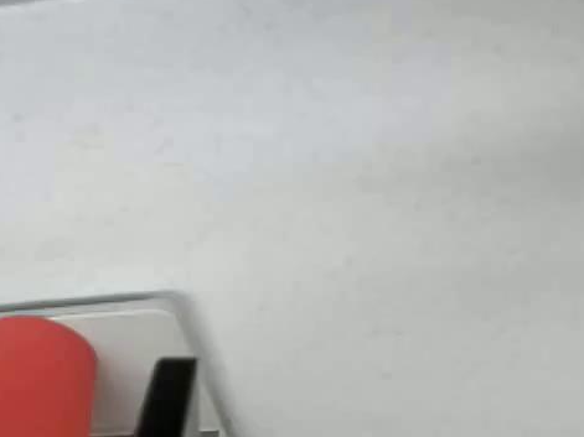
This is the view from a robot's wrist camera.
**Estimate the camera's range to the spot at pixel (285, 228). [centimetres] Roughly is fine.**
The z-distance from the camera to the spot at pixel (285, 228) is 41 centimetres.

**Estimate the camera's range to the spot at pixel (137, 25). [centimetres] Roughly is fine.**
The z-distance from the camera to the spot at pixel (137, 25) is 34 centimetres.

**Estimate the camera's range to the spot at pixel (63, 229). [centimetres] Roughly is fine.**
The z-distance from the camera to the spot at pixel (63, 229) is 41 centimetres.

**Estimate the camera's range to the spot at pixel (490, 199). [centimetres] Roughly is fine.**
The z-distance from the camera to the spot at pixel (490, 199) is 39 centimetres.

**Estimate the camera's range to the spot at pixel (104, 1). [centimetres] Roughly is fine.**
The z-distance from the camera to the spot at pixel (104, 1) is 34 centimetres.

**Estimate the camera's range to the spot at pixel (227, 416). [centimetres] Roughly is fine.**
The z-distance from the camera to the spot at pixel (227, 416) is 50 centimetres.

